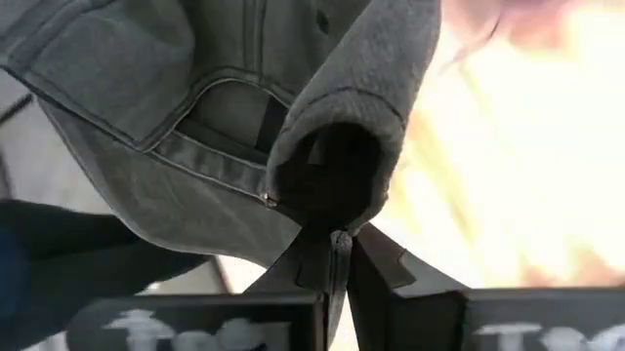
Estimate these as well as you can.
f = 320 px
hey which is further back, point (x=272, y=107) or point (x=551, y=46)
(a) point (x=551, y=46)
(b) point (x=272, y=107)

(a)

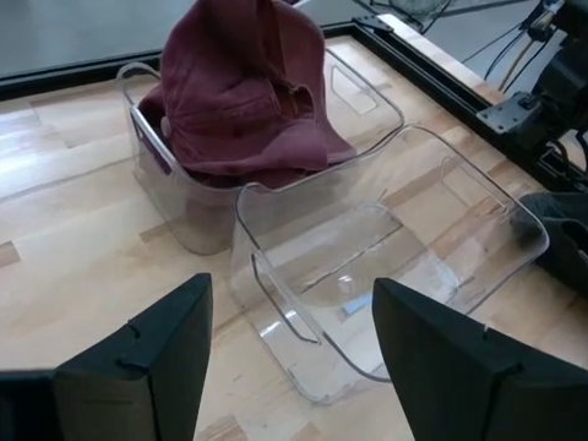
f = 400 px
hey which is further back, point (x=15, y=44) or point (x=47, y=67)
(a) point (x=47, y=67)
(b) point (x=15, y=44)

(b)

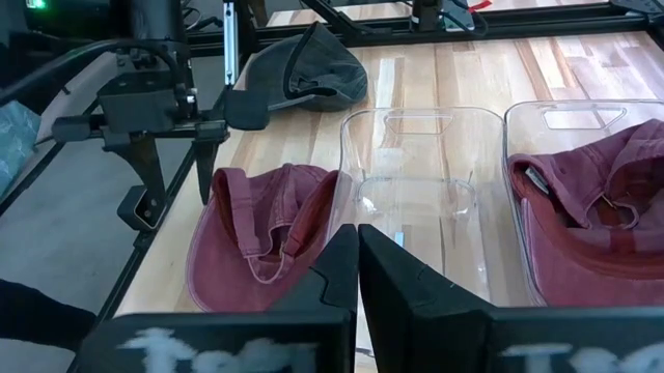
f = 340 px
hey which is further back, point (x=184, y=237) or point (x=582, y=299)
(a) point (x=184, y=237)
(b) point (x=582, y=299)

(a)

